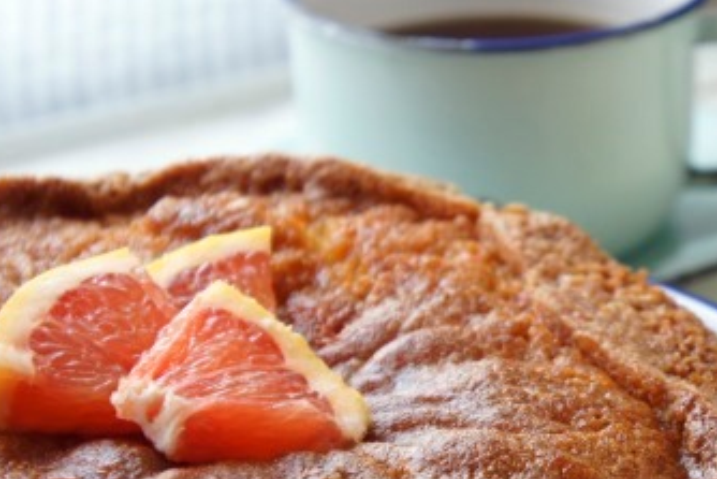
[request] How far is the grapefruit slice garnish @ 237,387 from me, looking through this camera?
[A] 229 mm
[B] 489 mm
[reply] [B]
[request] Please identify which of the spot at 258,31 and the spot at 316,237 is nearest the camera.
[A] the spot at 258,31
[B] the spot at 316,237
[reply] [B]
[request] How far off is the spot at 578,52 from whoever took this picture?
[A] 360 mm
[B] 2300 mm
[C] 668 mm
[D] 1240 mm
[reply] [C]
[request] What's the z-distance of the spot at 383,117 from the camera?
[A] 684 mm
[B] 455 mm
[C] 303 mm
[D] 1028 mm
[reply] [A]
